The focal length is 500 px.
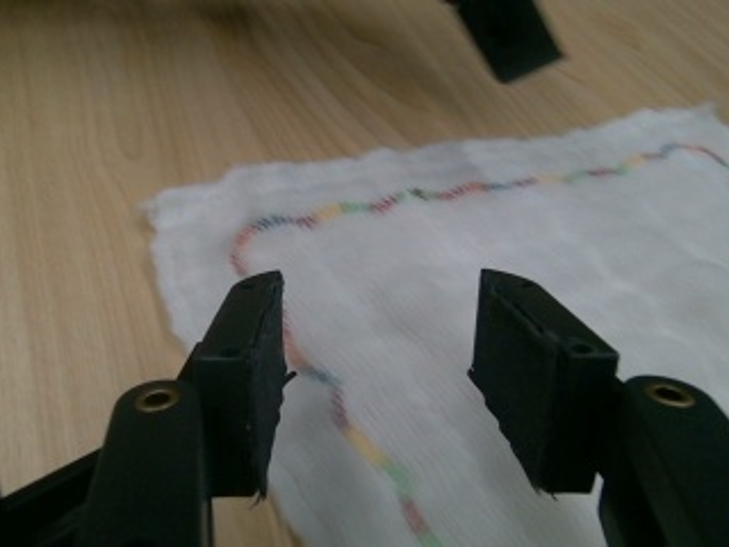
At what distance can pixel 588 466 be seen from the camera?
7.8 centimetres

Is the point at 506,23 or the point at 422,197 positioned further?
the point at 422,197

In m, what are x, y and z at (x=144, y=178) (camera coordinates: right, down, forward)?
(-0.082, -0.035, 0.179)

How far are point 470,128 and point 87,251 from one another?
16.8 cm

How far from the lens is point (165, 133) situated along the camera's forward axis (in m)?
0.193

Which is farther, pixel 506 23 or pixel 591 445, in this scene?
pixel 506 23

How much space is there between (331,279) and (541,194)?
0.104 m

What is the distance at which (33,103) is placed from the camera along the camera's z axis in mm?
189

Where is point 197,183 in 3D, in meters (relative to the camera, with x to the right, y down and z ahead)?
(-0.063, -0.034, 0.183)

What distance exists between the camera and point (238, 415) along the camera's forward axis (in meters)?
0.071

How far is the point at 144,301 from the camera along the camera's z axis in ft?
0.503

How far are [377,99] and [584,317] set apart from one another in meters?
0.130

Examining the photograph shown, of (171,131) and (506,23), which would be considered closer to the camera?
(506,23)

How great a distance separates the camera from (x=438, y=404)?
0.498ft

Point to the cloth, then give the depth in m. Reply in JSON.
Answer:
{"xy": [552, 249], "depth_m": 0.199}

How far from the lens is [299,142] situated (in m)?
0.205

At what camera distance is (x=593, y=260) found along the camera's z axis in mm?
200

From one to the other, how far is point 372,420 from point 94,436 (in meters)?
0.077
